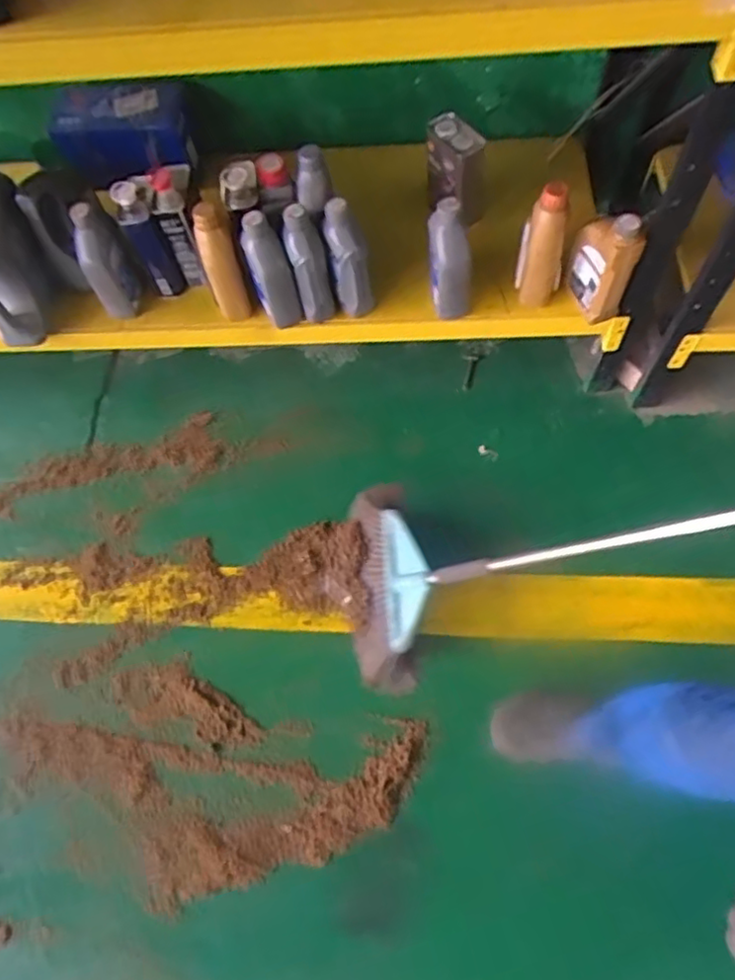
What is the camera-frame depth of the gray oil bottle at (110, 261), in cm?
120.3
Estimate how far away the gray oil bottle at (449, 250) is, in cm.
113.8
